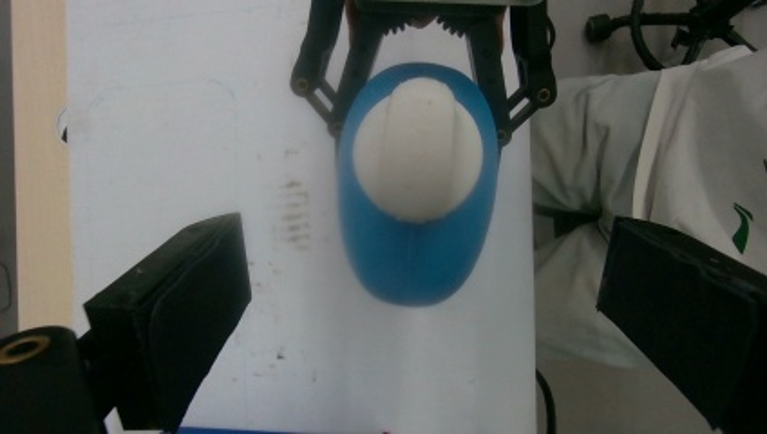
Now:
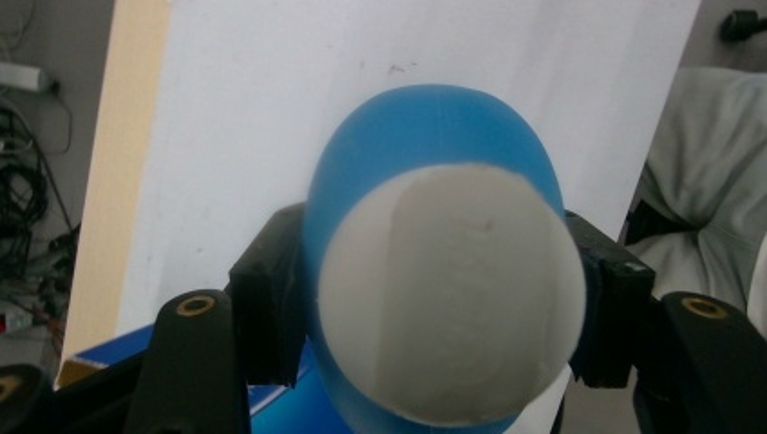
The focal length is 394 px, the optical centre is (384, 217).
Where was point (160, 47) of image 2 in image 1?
[67, 189]
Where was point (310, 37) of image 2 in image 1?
[205, 144]
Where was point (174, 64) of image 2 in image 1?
[83, 202]
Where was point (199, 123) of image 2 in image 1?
[120, 251]
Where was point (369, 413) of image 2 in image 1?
on the gripper
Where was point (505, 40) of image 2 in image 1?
hidden
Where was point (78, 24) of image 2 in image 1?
[0, 178]
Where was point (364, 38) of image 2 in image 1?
[255, 133]
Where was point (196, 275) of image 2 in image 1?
hidden
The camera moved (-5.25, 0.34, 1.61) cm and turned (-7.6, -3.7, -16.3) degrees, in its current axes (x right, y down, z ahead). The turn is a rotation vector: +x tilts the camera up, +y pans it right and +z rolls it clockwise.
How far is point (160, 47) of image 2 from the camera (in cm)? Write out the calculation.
Match in image 1: (67, 189)
Lens distortion: small
Without the rotation = (67, 189) rotated by (7.6, 3.7, 16.3) degrees = (124, 55)
Shift in x = 124 - 160 = -36 px
Pixels from centre = 124 - 384 = -260 px
Depth = (focal length × move right - pixels from centre × move ahead) / shift = (394 × (-5.25) - (-260) × 1.61) / (-36) = (-2068.5 - (-418.6)) / (-36) = -1649.9 / (-36) = 45.8 cm
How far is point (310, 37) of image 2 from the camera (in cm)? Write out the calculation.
Match in image 1: (205, 144)
Lens distortion: small
Without the rotation = (205, 144) rotated by (7.6, 3.7, 16.3) degrees = (263, 46)
Shift in x = 263 - 310 = -47 px
Pixels from centre = 263 - 384 = -121 px
Depth = (focal length × move right - pixels from centre × move ahead) / shift = (394 × (-5.25) - (-121) × 1.61) / (-47) = (-2068.5 - (-194.81)) / (-47) = -1873.69 / (-47) = 39.9 cm
